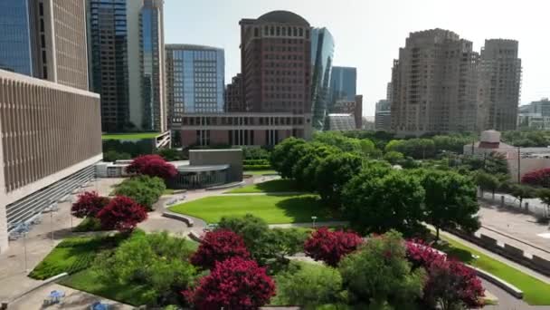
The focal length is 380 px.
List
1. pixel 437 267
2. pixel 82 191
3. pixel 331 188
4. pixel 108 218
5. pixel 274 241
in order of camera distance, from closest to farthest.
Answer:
pixel 437 267, pixel 274 241, pixel 108 218, pixel 331 188, pixel 82 191

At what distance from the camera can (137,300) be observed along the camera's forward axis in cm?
2483

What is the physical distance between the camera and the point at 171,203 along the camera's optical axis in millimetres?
54281

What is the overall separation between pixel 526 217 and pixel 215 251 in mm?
42009

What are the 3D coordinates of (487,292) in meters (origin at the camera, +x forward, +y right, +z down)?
(26.39, 14.70, 9.49)

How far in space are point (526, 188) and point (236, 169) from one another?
47.2m

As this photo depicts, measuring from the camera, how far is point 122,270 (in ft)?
78.3

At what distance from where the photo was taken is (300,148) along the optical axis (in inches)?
2606

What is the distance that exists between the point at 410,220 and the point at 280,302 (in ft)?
57.5

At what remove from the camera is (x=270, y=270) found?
29.4 m

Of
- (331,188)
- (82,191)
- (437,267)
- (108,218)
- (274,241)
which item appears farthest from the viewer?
(82,191)

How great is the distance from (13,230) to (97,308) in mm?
21388

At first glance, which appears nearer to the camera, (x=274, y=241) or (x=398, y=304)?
(x=398, y=304)

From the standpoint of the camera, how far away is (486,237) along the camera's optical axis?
1425 inches

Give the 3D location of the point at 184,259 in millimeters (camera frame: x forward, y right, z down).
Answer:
(25812, -6099, 7080)

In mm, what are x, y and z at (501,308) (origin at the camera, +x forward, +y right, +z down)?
(24172, 14379, 9730)

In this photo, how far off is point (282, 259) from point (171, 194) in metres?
35.4

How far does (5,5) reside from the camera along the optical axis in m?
63.5

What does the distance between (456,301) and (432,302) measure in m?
1.26

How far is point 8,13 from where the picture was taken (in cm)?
6388

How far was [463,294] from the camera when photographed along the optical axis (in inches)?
832

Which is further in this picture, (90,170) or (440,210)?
(90,170)
